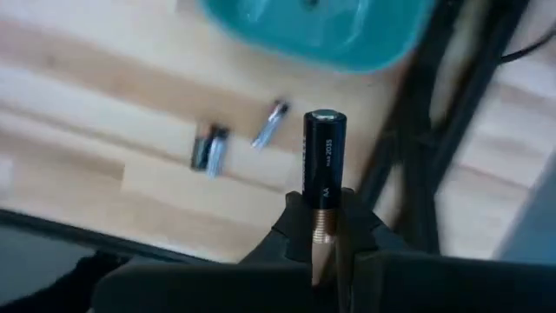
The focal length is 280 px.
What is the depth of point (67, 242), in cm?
28.9
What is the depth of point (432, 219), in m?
0.287
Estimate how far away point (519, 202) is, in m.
0.305
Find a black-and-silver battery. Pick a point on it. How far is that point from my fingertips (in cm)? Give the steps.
Where the fingertips would meet: pixel (308, 207), depth ≈ 10.9 cm
Black-and-silver battery: pixel (325, 121), depth ≈ 8.8 cm
Ahead = object depth − fingertip depth = 8.8 − 10.9 = -2.1 cm
Right of the fingertips ≈ 0.3 cm
Down from the fingertips ≈ -3.0 cm
Distance = √(ahead² + right² + down²) = √((-2.1)² + 0.3² + (-3.0)²) = 3.7 cm
